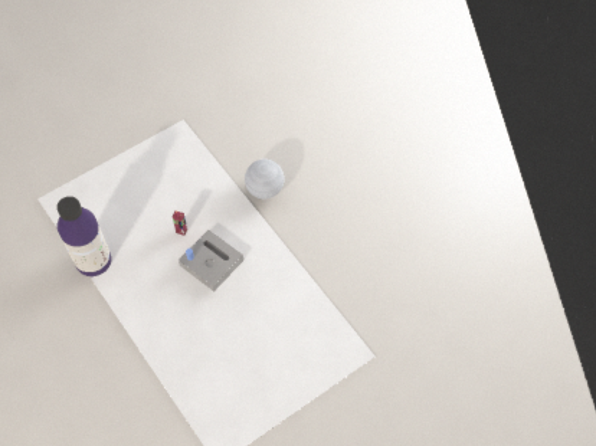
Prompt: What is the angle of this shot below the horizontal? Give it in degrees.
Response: 60

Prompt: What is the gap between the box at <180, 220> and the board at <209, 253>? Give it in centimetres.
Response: 2.7

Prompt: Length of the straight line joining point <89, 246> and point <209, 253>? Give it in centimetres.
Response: 17.1

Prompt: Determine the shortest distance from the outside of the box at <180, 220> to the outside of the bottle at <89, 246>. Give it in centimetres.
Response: 10.0

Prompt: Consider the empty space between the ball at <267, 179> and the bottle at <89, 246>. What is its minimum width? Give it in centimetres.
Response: 22.3

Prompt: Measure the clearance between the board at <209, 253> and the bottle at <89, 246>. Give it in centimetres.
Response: 10.0

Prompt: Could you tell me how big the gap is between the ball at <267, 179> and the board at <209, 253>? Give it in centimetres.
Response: 8.5

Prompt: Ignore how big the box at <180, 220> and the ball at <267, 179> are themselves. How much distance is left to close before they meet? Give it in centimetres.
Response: 10.6

